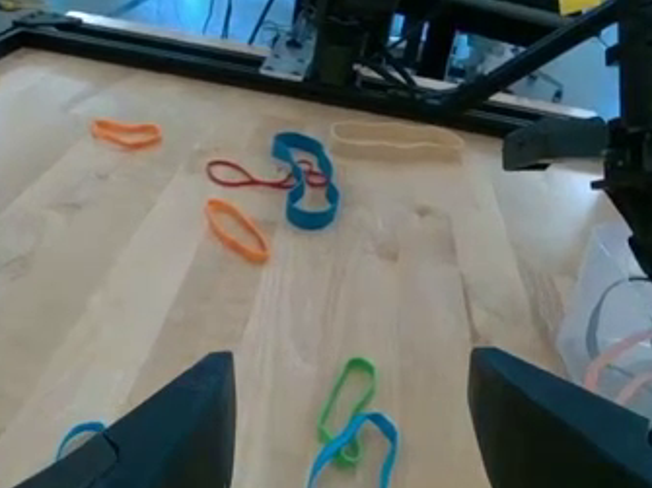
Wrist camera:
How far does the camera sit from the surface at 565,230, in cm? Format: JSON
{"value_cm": 55.4}
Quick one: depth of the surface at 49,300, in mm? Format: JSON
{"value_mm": 354}
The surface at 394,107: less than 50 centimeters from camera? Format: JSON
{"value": false}
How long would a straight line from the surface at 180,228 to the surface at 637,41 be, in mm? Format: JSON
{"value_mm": 300}
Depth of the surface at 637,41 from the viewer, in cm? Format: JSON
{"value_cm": 33.1}
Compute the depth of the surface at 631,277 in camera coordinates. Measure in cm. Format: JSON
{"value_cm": 36.4}
